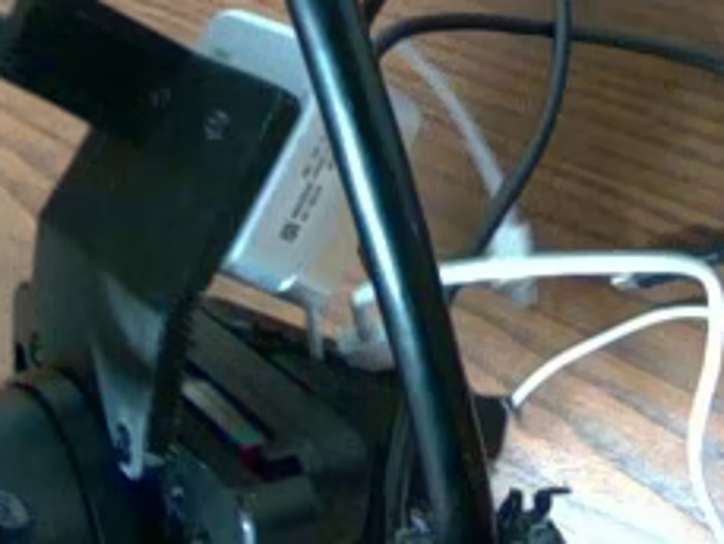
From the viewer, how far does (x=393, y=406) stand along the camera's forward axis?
0.654 feet

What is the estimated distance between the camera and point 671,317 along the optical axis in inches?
11.52

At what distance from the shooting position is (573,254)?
306mm

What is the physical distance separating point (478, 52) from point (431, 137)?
32mm

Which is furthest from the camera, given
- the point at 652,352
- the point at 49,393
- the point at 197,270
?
the point at 652,352

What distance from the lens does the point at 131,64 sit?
18.1 centimetres

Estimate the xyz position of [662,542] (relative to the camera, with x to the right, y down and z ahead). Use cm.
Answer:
(8.7, 7.8, 29.0)

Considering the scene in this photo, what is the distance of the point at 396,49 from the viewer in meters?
0.34

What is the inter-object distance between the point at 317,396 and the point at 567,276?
137 mm

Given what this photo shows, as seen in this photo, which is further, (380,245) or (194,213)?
(194,213)

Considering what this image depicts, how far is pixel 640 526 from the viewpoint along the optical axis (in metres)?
0.29

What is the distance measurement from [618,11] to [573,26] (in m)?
0.01

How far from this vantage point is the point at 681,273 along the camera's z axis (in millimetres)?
288

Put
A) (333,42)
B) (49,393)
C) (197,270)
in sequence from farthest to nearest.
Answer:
(49,393), (197,270), (333,42)

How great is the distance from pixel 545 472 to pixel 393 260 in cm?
23.9

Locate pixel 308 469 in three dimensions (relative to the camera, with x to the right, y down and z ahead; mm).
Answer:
(-8, 32, 170)

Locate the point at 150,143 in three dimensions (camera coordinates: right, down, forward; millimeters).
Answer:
(-35, -22, 177)

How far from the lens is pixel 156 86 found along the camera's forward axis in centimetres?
18.0

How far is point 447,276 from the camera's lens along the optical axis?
32.0 centimetres

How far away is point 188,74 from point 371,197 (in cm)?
10.1

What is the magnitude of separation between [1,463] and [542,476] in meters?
0.18

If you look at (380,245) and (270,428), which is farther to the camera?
(270,428)
